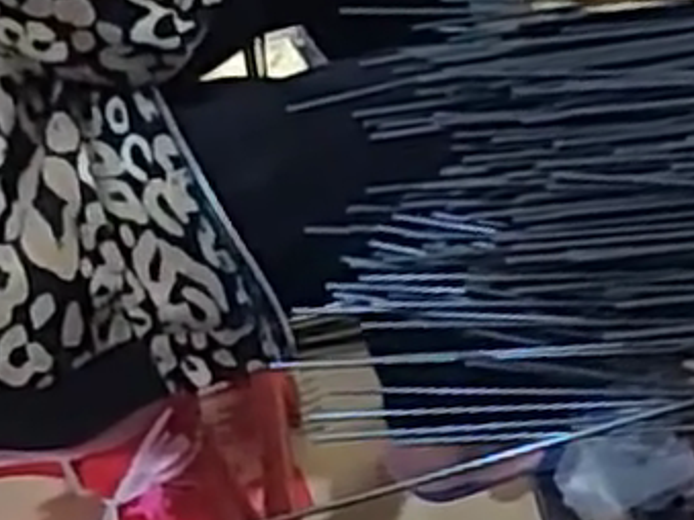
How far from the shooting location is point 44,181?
0.726 m

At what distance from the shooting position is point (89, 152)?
0.741 m

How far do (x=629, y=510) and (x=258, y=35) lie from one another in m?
0.477

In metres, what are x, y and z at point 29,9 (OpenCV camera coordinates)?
(-0.155, -0.124, 0.662)

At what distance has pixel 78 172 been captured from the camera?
0.732 meters

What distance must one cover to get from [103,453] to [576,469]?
0.368 meters

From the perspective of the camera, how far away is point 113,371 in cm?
77.1

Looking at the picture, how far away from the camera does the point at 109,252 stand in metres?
0.734

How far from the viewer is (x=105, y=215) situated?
0.732 m

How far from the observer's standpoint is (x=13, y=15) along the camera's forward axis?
0.664 meters

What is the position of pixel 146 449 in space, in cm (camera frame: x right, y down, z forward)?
(-13.6, 13.1, 91.0)

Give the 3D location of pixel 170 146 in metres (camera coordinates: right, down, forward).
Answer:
(-0.099, -0.065, 0.752)

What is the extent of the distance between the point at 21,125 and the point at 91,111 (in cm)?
3.8

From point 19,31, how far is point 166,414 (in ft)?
1.059

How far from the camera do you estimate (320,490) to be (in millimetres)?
1297

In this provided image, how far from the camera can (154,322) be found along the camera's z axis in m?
0.749
